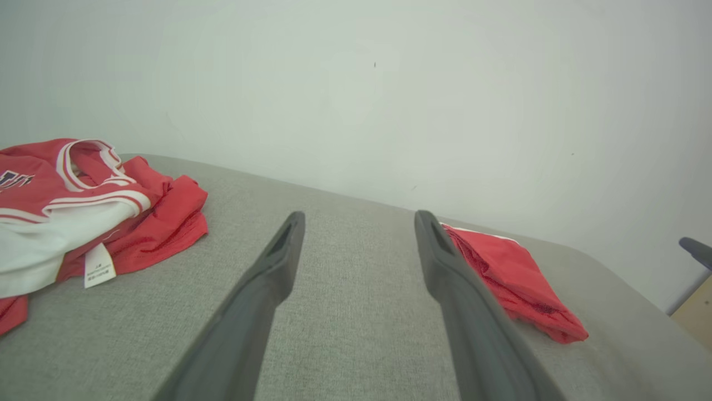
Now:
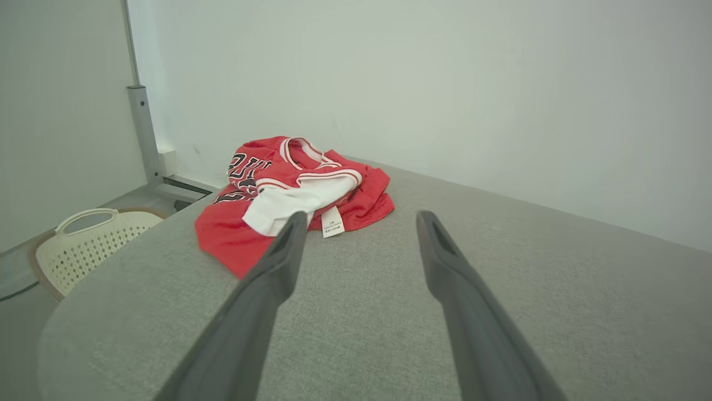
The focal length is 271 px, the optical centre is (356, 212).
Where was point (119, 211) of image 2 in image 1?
out of view
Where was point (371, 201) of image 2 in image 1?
[170, 228]
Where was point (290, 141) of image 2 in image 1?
[78, 145]
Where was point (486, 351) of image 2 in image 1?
on the gripper
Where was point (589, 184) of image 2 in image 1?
[433, 184]
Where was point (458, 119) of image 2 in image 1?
[312, 120]
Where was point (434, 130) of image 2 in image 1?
[288, 131]
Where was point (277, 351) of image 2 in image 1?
out of view
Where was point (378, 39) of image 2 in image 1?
[213, 22]
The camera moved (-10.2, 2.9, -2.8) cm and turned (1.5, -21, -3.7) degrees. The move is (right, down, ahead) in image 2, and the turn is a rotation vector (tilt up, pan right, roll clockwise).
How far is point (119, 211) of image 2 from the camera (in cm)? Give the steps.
Same point in image 1: out of view, so can't triangulate
Depth by eye: about 63.9 cm
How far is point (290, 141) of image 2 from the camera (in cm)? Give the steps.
Same point in image 1: (78, 145)
Lens distortion: too large to triangulate
Depth by eye: about 49.4 cm
